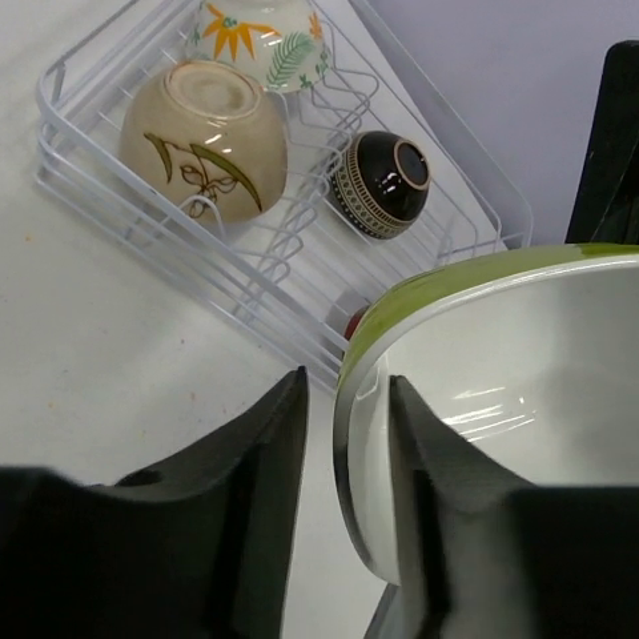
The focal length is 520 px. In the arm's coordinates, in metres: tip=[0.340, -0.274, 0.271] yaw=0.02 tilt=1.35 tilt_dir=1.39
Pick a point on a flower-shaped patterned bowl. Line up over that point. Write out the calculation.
Flower-shaped patterned bowl: at (268, 39)
Spot straight below the gripper: (88, 465)
Offset right in the image: about 0.032 m
Offset up in the image: about 0.304 m
Image right, in the arm's axes = (cos(yaw), sin(yaw)) = (cos(0.02), sin(0.02)) = (1.000, 0.020)
Image up, in the arm's axes = (-sin(yaw), cos(yaw)) = (-0.020, 1.000)
Move = offset right * image right + offset up * image up = 0.032 * (1.000, 0.020) + 0.304 * (-0.020, 1.000) = (0.026, 0.305) m
New position = tip + move = (0.340, -0.274) + (0.026, 0.305) = (0.366, 0.031) m
Length of the move = sqrt(0.026^2 + 0.305^2) = 0.306 m
Lined up to begin with (within 0.02 m)? 0.306 >= 0.02, so no
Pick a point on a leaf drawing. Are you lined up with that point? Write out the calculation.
Leaf drawing: at (292, 52)
Spot straight below the gripper: (88, 465)
Offset right in the image: about 0.053 m
Offset up in the image: about 0.305 m
Image right, in the arm's axes = (cos(yaw), sin(yaw)) = (cos(0.02), sin(0.02)) = (1.000, 0.020)
Image up, in the arm's axes = (-sin(yaw), cos(yaw)) = (-0.020, 1.000)
Move = offset right * image right + offset up * image up = 0.053 * (1.000, 0.020) + 0.305 * (-0.020, 1.000) = (0.047, 0.306) m
New position = tip + move = (0.340, -0.274) + (0.047, 0.306) = (0.387, 0.032) m
Length of the move = sqrt(0.047^2 + 0.306^2) = 0.310 m
Lined up (within 0.02 m)? 0.310 >= 0.02, so no
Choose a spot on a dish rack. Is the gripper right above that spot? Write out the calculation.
Dish rack: at (288, 273)
Spot straight below the gripper: (88, 465)
Offset right in the image: about 0.133 m
Offset up in the image: about 0.183 m
Image right, in the arm's axes = (cos(yaw), sin(yaw)) = (cos(0.02), sin(0.02)) = (1.000, 0.020)
Image up, in the arm's axes = (-sin(yaw), cos(yaw)) = (-0.020, 1.000)
Move = offset right * image right + offset up * image up = 0.133 * (1.000, 0.020) + 0.183 * (-0.020, 1.000) = (0.129, 0.186) m
New position = tip + move = (0.340, -0.274) + (0.129, 0.186) = (0.469, -0.088) m
Length of the move = sqrt(0.129^2 + 0.186^2) = 0.226 m
Lined up (within 0.02 m)? 0.226 >= 0.02, so no
